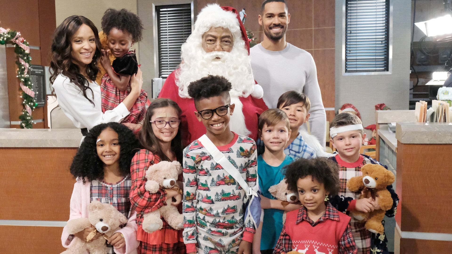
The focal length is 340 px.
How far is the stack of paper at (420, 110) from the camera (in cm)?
273.2
